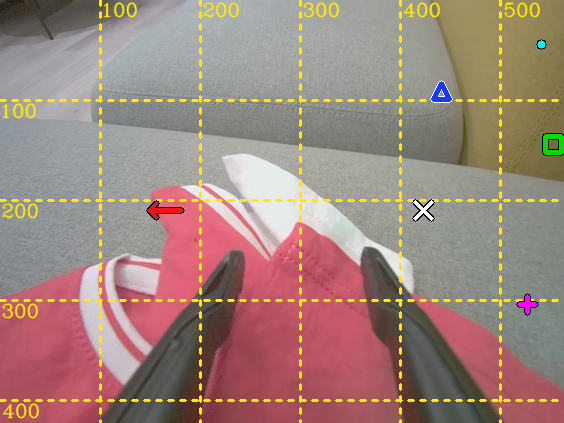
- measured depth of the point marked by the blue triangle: 372mm
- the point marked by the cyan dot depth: 281mm
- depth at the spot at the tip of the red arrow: 198mm
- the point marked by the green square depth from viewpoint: 290mm
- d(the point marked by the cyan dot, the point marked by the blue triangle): 109mm
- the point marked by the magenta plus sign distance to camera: 136mm
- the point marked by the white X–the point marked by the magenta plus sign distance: 77mm
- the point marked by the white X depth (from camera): 187mm
